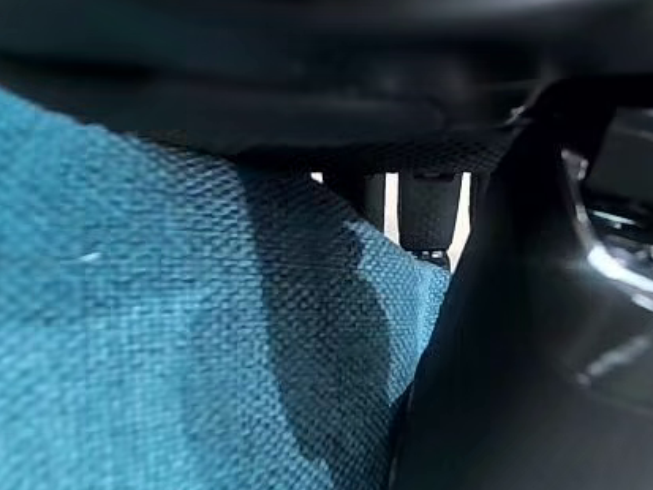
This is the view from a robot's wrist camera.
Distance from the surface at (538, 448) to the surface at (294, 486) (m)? Roughly 0.039 meters.
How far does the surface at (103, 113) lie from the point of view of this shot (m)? Roughly 0.066 meters.
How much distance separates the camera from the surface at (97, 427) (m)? Roughly 0.075 meters.
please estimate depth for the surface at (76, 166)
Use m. Roughly 0.078 meters.
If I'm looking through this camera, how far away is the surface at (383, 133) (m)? Roughly 0.066 meters.
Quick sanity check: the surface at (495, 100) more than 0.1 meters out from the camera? No.
